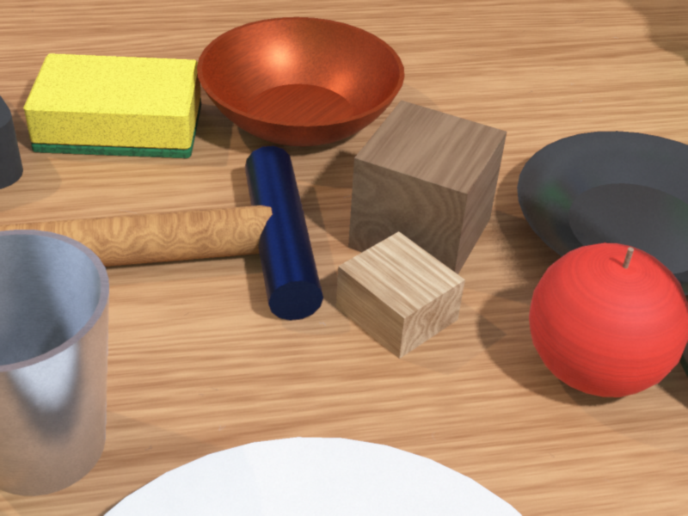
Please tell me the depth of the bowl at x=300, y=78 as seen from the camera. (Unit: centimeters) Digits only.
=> 63.3
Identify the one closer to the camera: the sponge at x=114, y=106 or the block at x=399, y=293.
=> block
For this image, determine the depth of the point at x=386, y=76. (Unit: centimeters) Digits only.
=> 60.4
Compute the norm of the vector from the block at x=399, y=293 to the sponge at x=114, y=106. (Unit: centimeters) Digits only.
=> 21.0
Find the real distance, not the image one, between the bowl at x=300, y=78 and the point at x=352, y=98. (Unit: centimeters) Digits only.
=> 3.9
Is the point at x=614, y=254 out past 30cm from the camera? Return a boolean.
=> True
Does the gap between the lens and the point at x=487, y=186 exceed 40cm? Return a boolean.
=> True
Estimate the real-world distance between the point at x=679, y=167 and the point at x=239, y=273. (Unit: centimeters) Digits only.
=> 26.6
